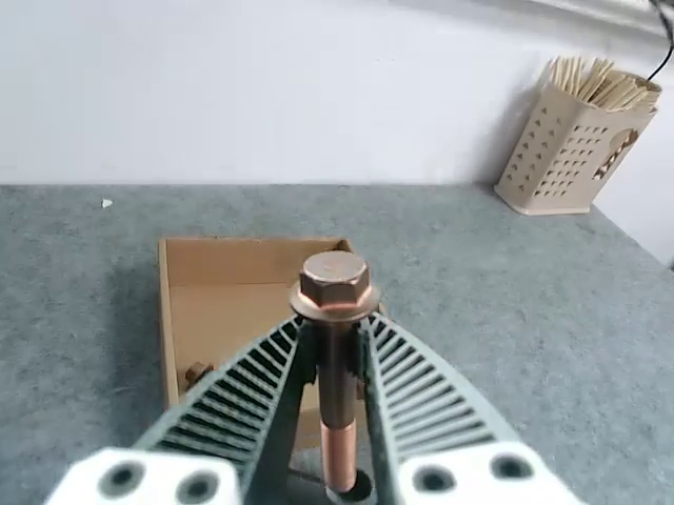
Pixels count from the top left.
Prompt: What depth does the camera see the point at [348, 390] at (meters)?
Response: 0.123 meters

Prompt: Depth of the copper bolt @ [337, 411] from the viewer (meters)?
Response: 0.125 meters

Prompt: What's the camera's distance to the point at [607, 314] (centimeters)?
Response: 51.1 centimeters

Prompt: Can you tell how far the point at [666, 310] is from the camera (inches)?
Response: 21.7 inches

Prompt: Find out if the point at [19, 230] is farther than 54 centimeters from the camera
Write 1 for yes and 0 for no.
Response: 0

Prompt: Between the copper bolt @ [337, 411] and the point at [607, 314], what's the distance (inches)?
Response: 19.0 inches

